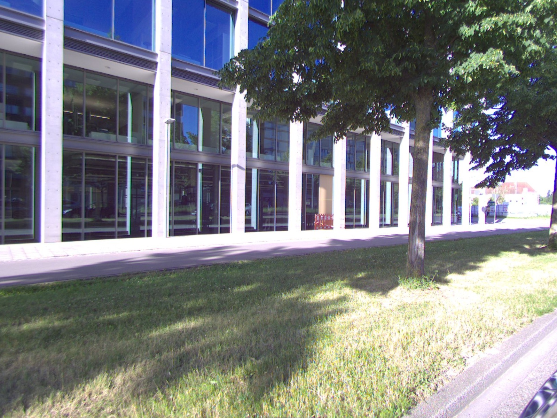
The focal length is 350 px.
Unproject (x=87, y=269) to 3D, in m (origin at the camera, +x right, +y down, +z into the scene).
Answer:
(-4.20, 1.28, 7.71)

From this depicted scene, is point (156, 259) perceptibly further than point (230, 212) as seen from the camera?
No

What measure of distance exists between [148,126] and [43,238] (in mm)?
6377

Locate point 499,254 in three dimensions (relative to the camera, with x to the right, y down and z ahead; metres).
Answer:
(6.84, 1.36, 10.59)

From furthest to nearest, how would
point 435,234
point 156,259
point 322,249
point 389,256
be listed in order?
point 435,234
point 322,249
point 389,256
point 156,259

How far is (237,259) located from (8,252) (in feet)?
20.6

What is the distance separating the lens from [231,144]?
1652 centimetres

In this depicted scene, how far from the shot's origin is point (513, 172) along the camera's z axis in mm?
13708

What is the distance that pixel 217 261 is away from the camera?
29.4 feet

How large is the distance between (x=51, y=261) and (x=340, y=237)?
11055 millimetres

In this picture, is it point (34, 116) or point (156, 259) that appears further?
point (34, 116)

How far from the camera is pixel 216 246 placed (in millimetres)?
11815

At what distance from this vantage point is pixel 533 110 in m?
11.2

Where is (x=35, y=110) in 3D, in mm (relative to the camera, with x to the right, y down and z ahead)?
(-9963, -3890, 14294)

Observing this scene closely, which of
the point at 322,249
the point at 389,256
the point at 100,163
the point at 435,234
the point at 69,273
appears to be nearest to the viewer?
the point at 69,273

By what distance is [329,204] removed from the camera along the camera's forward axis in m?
23.4

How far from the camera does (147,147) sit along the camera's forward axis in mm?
15429

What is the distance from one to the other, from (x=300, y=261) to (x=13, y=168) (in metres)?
11.1

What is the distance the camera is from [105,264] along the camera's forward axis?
8262 mm

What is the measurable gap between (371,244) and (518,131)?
658 cm

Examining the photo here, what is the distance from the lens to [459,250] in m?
11.4

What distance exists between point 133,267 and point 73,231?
944 cm

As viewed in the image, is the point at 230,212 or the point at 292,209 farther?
the point at 292,209
